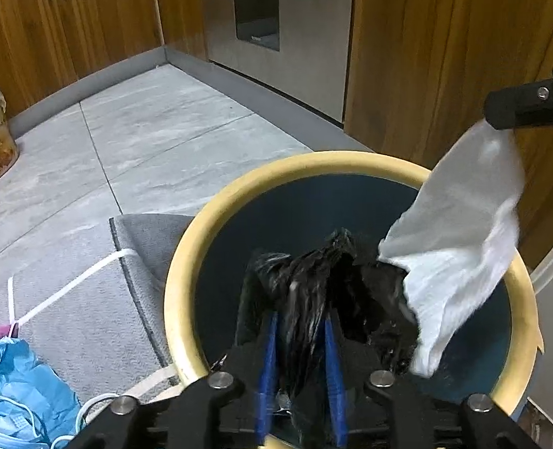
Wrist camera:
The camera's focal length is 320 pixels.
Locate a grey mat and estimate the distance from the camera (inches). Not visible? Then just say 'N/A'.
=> (95,297), 9 in
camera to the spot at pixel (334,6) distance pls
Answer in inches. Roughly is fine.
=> 18
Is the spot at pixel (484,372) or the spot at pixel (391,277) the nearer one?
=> spot at pixel (391,277)
